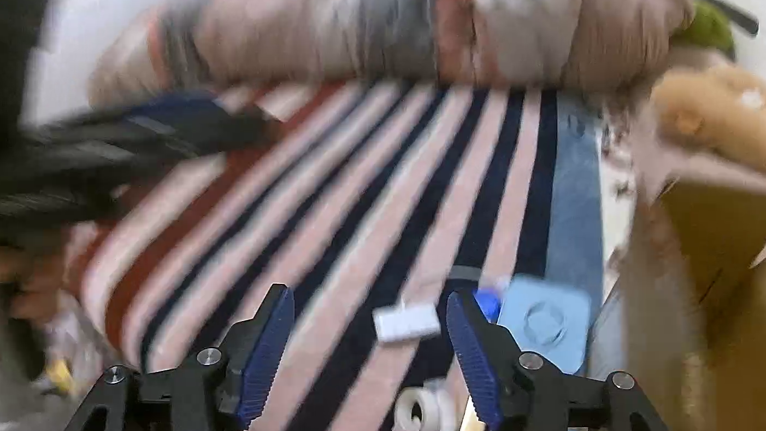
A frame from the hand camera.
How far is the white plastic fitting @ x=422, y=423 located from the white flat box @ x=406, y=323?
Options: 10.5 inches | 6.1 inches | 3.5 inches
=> 3.5 inches
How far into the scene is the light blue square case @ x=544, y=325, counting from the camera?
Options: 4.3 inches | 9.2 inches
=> 9.2 inches
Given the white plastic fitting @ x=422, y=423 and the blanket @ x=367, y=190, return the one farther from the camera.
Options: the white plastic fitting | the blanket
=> the blanket
